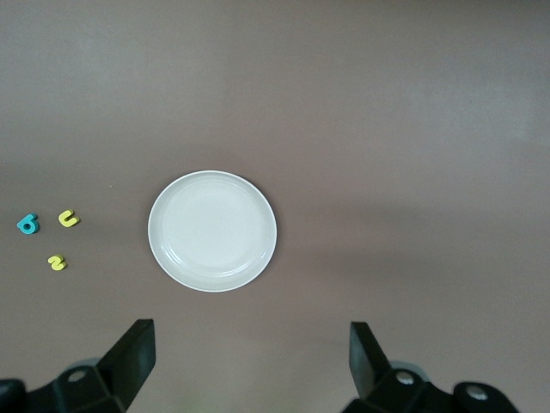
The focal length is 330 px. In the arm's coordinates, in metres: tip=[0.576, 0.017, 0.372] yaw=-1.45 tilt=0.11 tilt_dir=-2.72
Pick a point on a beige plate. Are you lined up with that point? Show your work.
Beige plate: at (212, 231)
Going straight down, the gripper lands at: (260, 197)
Error right in the picture ≈ -0.079 m
Error up in the picture ≈ -0.058 m
Picture right, in the arm's axes = (cos(yaw), sin(yaw)) = (cos(-1.45), sin(-1.45)) = (0.121, -0.993)
Picture up, in the arm's axes = (-sin(yaw), cos(yaw)) = (0.993, 0.121)
Move = error right × picture right + error up × picture up = -0.079 × (0.121, -0.993) + (-0.058) × (0.993, 0.121) = (-0.067, 0.071) m
Target = tip + move = (0.576, 0.017) + (-0.067, 0.071) = (0.509, 0.088) m
Distance to move = √((-0.067)² + 0.071²) = 0.098 m
Lined up (within 0.02 m)? 0.098 ≥ 0.02, so no
